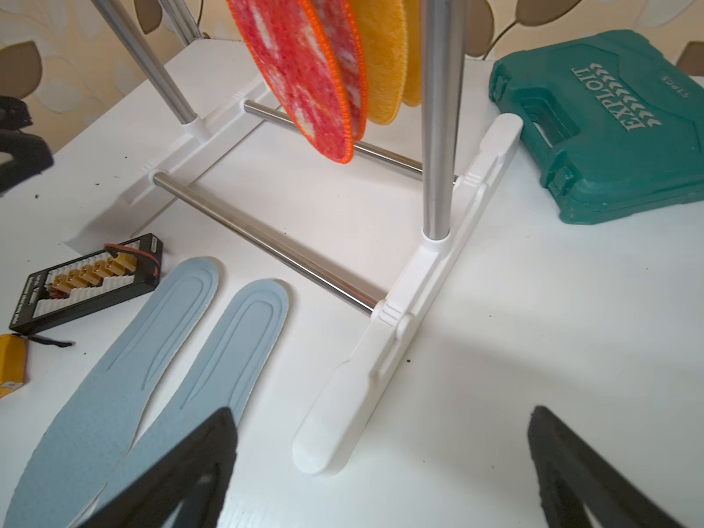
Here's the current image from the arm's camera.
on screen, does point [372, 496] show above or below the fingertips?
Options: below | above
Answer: below
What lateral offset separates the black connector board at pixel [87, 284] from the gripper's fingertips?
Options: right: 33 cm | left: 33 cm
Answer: left: 33 cm
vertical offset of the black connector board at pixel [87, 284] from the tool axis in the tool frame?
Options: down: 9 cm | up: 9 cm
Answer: down: 9 cm
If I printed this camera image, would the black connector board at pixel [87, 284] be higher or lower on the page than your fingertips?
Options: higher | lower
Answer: higher
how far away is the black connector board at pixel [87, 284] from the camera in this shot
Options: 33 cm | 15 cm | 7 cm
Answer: 33 cm
